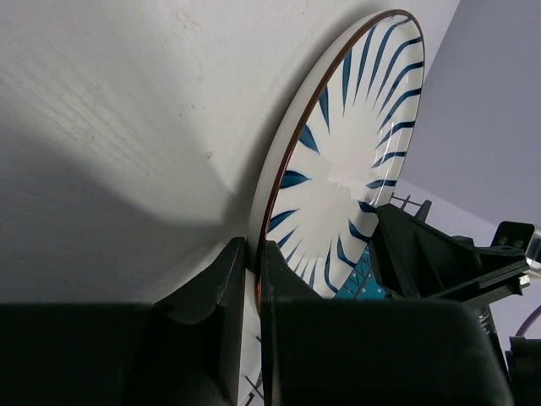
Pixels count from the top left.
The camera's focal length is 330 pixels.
(1) From where this photo was taken, how far away is the plate at pixel 338,169 in centimeters? Roughly is fine. Answer in JSON.
Solution: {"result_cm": 20}
(2) How far is the point at 423,246 from me, looking through this camera in centimeters? Roughly is fine. Answer in JSON.
Solution: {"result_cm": 26}
(3) At what distance from the camera does the point at 221,189 appear in centimeters? Roughly is fine. Answer in JSON.
Solution: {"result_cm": 12}
(4) How far into the scene is the point at 232,211, counting from the camera in centimeters? Roughly is fine. Answer in JSON.
Solution: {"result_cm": 14}
(5) Are the camera and the point at 521,68 separated by more than 100 cm? Answer in JSON.
Solution: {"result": false}
(6) distance camera the point at 90,227
[centimeters] Roughly is fine. Answer in JSON.
Solution: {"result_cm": 7}
(7) In this image, is the point at 472,362 over 2 cm away from the camera? Answer in JSON.
Solution: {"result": true}
